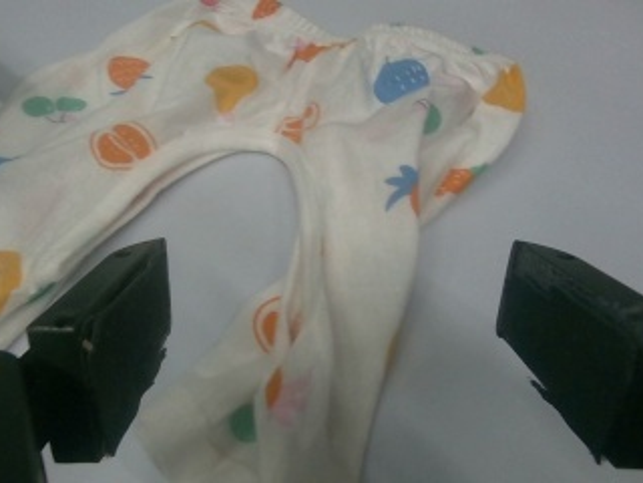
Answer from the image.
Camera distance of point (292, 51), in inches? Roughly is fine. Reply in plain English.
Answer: Point (292, 51) has a depth from the camera of 10 in.
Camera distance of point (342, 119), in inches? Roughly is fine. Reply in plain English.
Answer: Point (342, 119) has a depth from the camera of 8 in.
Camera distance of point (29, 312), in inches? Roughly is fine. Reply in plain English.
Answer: Point (29, 312) has a depth from the camera of 6 in.
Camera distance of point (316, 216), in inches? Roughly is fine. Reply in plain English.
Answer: Point (316, 216) has a depth from the camera of 7 in.
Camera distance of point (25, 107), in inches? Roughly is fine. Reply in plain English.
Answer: Point (25, 107) has a depth from the camera of 9 in.
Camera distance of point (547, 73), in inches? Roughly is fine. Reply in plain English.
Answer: Point (547, 73) has a depth from the camera of 10 in.
